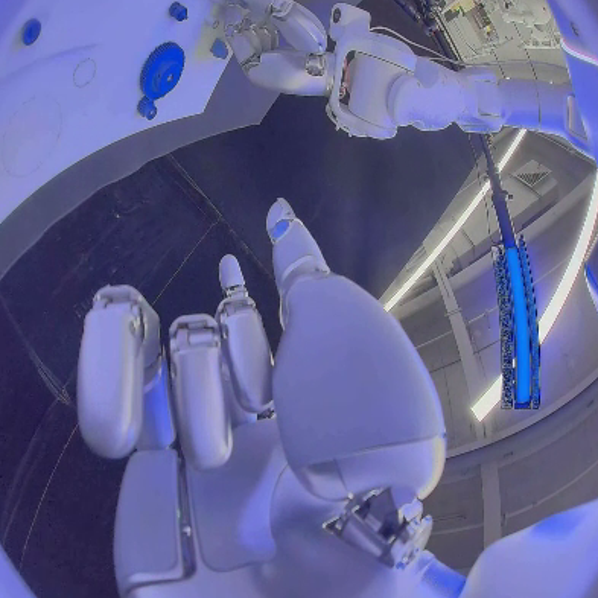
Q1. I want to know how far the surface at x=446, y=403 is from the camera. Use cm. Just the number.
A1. 210.6

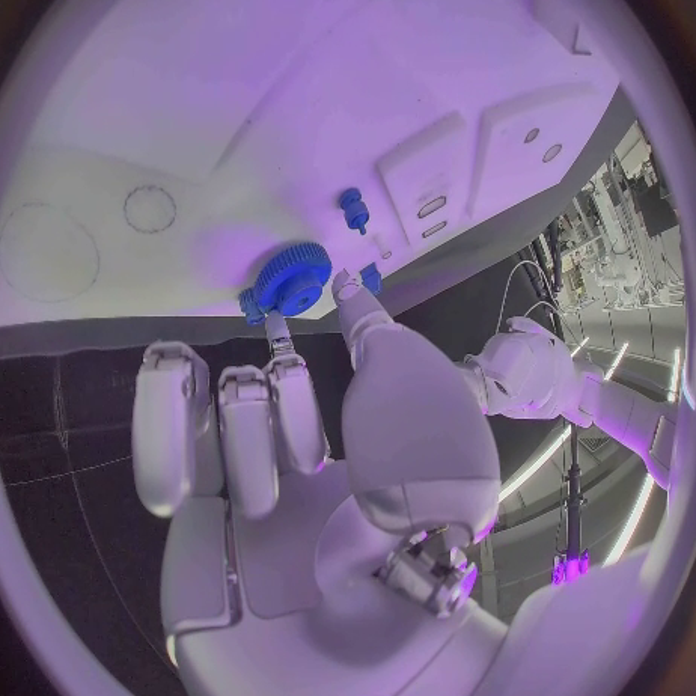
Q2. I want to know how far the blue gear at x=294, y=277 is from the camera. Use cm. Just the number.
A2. 12.7

